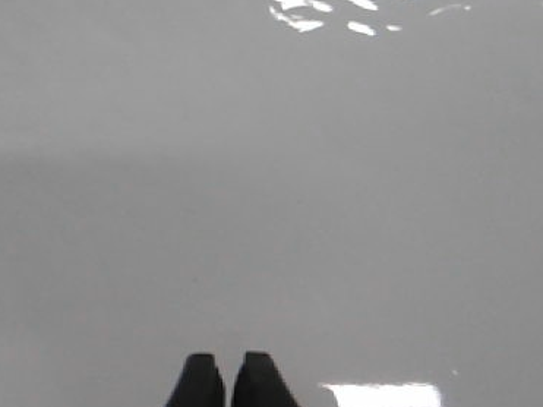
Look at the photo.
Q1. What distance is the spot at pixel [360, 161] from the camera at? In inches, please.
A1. Estimated at 6 inches.

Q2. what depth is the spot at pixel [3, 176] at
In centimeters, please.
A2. Roughly 16 centimeters.

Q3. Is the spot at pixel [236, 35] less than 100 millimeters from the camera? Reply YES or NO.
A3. NO.

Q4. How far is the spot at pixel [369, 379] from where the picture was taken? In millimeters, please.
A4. Looks like 151 millimeters.

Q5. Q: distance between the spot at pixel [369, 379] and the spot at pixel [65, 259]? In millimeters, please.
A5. Best guess: 70 millimeters.

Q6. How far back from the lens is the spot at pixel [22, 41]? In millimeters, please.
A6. Estimated at 163 millimeters.

